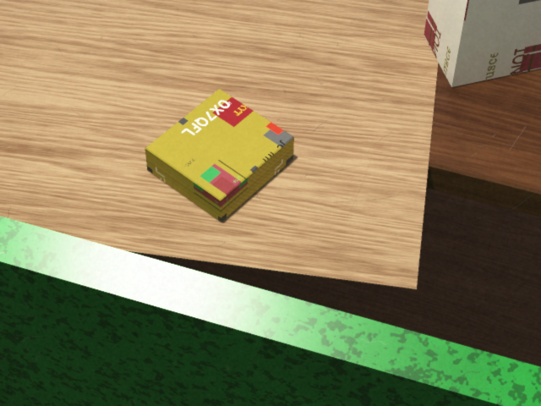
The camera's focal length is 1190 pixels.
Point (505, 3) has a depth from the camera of 887 mm.
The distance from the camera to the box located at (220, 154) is 863 mm.
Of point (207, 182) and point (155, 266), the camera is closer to point (155, 266).
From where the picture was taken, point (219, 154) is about 863 mm away.
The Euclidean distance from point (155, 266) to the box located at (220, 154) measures 411 mm.
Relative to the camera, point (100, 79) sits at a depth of 945 mm.
